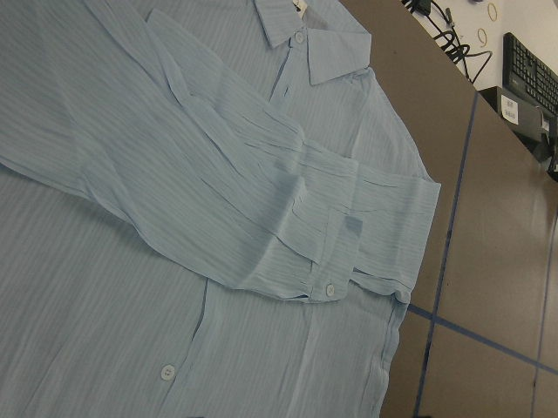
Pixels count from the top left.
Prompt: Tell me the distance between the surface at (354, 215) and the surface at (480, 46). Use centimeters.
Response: 71 cm

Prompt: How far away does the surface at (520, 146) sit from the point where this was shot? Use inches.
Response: 32 in

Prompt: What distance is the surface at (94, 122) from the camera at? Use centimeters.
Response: 32 cm

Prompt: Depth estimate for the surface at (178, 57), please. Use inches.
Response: 14 in

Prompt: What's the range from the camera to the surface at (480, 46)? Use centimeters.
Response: 95 cm

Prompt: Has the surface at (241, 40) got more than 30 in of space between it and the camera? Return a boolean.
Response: false

